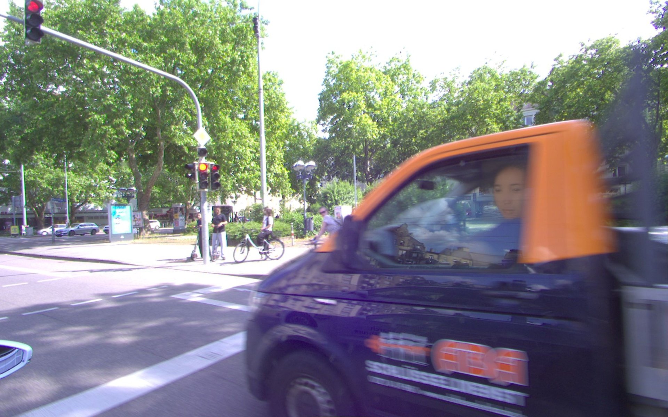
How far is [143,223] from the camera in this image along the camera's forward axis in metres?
24.3

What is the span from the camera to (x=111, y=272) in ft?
32.7

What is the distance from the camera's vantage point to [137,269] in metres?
10.7

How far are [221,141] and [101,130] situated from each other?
36.0 feet

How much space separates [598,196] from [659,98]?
1.26ft

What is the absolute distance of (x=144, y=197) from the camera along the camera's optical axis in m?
28.8

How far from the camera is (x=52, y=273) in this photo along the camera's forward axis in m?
10.3

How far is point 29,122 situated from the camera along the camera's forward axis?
2353 cm

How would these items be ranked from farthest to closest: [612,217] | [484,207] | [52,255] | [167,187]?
1. [167,187]
2. [52,255]
3. [484,207]
4. [612,217]

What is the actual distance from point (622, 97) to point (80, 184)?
60.8 meters

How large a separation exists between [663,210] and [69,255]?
1900 cm

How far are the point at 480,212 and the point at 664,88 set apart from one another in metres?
0.76

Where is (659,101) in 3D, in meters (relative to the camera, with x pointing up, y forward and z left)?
(0.39, 1.21, -1.15)

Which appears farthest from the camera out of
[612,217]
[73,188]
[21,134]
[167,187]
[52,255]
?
[167,187]

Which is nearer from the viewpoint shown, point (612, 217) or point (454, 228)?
point (612, 217)

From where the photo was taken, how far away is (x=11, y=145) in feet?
74.6

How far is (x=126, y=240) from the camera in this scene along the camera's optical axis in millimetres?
22156

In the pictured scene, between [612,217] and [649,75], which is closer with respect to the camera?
[649,75]

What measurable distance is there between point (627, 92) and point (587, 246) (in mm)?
650

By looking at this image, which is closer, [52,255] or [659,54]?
[659,54]

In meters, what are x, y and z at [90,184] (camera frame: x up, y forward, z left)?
(4.85, 56.91, 40.69)

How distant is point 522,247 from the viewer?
159cm

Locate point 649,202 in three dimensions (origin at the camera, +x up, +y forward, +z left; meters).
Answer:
(0.04, 1.21, -1.11)
